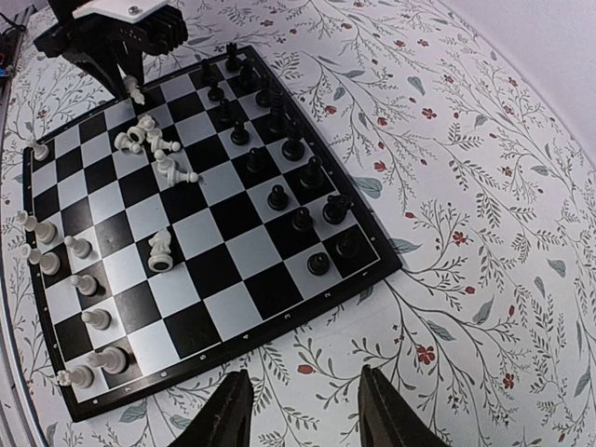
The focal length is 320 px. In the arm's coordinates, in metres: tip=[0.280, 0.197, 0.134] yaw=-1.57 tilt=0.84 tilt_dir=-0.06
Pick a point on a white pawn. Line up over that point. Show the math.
White pawn: pixel (79, 246)
Going straight down, the gripper lands at: (291, 364)
Error right in the picture: about -0.165 m
Error up in the picture: about 0.077 m
Picture right, in the arm's axes = (cos(yaw), sin(yaw)) = (cos(-1.57), sin(-1.57)) = (0.001, -1.000)
Picture up, in the arm's axes = (-sin(yaw), cos(yaw)) = (1.000, 0.001)
Move = error right * picture right + error up * picture up = -0.165 * (0.001, -1.000) + 0.077 * (1.000, 0.001) = (0.077, 0.165) m
New position = tip + move = (0.280, 0.197) + (0.077, 0.165) = (0.357, 0.362) m
Distance to move = sqrt(0.077^2 + 0.165^2) = 0.182 m
Lined up before moving (within 0.02 m)? 0.182 >= 0.02, so no
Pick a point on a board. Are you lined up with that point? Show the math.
Board: pixel (238, 288)
Going straight down, the gripper lands at: (291, 364)
Error right in the picture: about -0.036 m
Error up in the picture: about 0.053 m
Picture right, in the arm's axes = (cos(yaw), sin(yaw)) = (cos(-1.57), sin(-1.57)) = (0.001, -1.000)
Picture up, in the arm's axes = (-sin(yaw), cos(yaw)) = (1.000, 0.001)
Move = error right * picture right + error up * picture up = -0.036 * (0.001, -1.000) + 0.053 * (1.000, 0.001) = (0.053, 0.036) m
New position = tip + move = (0.280, 0.197) + (0.053, 0.036) = (0.333, 0.233) m
Distance to move = sqrt(0.053^2 + 0.036^2) = 0.064 m
Lined up (within 0.02 m)? 0.064 >= 0.02, so no
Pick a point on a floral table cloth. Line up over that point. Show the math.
Floral table cloth: pixel (477, 182)
Going straight down, the gripper lands at: (291, 364)
Error right in the picture: about 0.186 m
Error up in the picture: about 0.153 m
Picture right, in the arm's axes = (cos(yaw), sin(yaw)) = (cos(-1.57), sin(-1.57)) = (0.001, -1.000)
Picture up, in the arm's axes = (-sin(yaw), cos(yaw)) = (1.000, 0.001)
Move = error right * picture right + error up * picture up = 0.186 * (0.001, -1.000) + 0.153 * (1.000, 0.001) = (0.153, -0.186) m
New position = tip + move = (0.280, 0.197) + (0.153, -0.186) = (0.433, 0.011) m
Distance to move = sqrt(0.153^2 + (-0.186)^2) = 0.241 m
Lined up before moving (within 0.02 m)? 0.241 >= 0.02, so no
